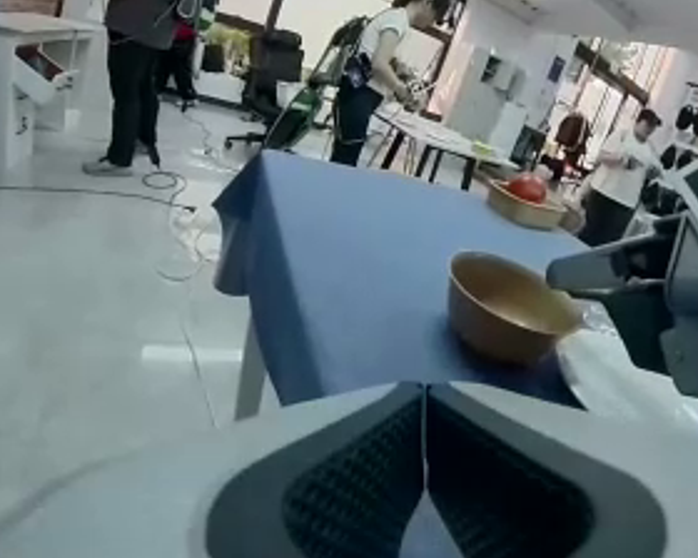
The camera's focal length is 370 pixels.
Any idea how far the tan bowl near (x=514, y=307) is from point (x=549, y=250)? 0.31 meters
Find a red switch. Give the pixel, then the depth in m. I don't see a red switch.
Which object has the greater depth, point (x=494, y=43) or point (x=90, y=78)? point (x=494, y=43)
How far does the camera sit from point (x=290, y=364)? 0.28 meters
